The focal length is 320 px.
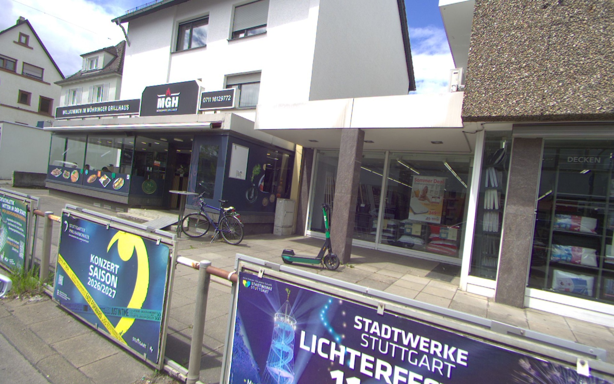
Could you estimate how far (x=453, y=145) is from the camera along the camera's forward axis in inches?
289

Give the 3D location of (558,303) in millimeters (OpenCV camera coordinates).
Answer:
(4002, 1578, 5056)

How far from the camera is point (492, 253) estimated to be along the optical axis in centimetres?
588

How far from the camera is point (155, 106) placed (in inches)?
391

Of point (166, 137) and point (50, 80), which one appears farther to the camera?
point (50, 80)

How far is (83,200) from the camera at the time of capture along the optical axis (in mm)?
12149

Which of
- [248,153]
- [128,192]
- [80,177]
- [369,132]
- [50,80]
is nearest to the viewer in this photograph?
[369,132]

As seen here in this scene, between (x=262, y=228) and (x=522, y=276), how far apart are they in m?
6.71

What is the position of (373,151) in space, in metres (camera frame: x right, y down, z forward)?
(1.95, -1.39, 9.37)

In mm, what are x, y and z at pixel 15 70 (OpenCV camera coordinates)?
(-26512, -11361, 28580)

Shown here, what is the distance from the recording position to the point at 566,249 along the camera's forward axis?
565 cm

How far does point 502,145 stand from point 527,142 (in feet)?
5.09

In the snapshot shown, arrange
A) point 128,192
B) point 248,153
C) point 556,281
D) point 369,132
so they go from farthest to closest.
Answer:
point 128,192, point 248,153, point 369,132, point 556,281

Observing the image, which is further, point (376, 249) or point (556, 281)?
point (376, 249)

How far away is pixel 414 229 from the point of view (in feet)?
29.2

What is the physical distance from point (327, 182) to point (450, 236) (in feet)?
13.8

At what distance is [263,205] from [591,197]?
748 centimetres

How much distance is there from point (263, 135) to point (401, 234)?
496 centimetres

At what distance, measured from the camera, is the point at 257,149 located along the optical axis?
29.9ft

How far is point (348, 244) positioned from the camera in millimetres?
6876

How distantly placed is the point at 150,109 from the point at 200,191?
3.57 m

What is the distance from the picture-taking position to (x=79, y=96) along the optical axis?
25.2m

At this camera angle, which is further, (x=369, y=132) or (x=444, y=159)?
(x=444, y=159)
